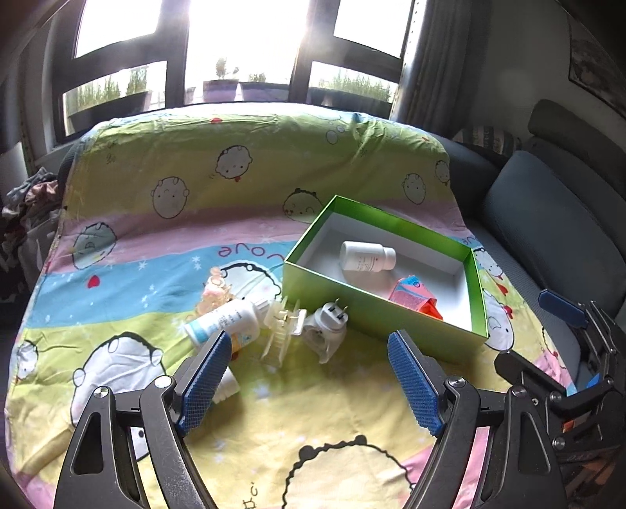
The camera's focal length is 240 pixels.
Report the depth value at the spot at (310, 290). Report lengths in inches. 11.3
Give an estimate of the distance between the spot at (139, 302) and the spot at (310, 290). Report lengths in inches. 9.4
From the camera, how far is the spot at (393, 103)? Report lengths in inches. 36.8
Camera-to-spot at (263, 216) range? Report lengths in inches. 18.2
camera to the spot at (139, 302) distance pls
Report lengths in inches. 10.6
